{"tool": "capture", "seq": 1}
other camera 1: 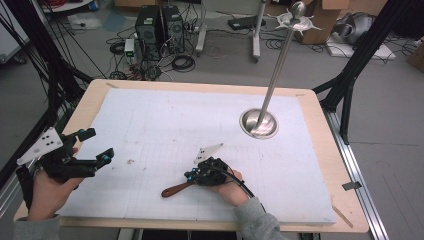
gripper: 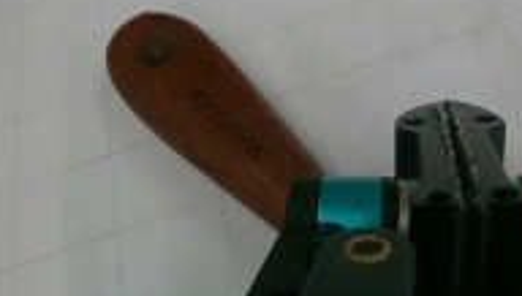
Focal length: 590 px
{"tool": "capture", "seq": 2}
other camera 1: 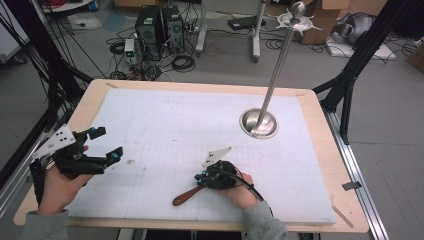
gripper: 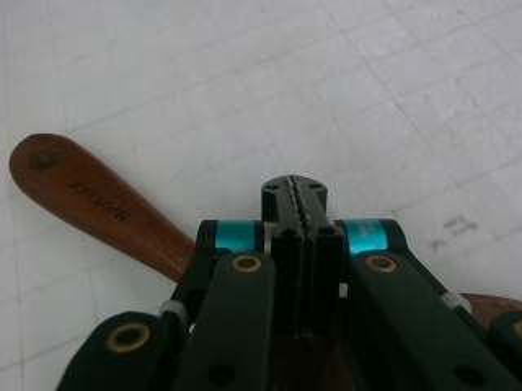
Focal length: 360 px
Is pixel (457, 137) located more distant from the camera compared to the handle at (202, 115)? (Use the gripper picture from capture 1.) no
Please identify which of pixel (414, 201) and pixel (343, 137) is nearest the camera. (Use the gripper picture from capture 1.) pixel (414, 201)
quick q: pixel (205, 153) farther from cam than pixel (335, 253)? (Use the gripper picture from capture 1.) yes
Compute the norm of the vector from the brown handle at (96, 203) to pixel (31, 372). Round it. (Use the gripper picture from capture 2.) ~5 cm
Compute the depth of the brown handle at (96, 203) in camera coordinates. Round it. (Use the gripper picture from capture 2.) ~11 cm
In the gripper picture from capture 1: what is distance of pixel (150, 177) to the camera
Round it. ~14 cm
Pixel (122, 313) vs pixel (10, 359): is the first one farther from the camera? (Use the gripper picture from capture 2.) no
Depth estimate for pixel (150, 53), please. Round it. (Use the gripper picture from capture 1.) ~14 cm
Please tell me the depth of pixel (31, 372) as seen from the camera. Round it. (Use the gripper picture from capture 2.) ~10 cm
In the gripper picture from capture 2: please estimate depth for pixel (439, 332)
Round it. ~5 cm
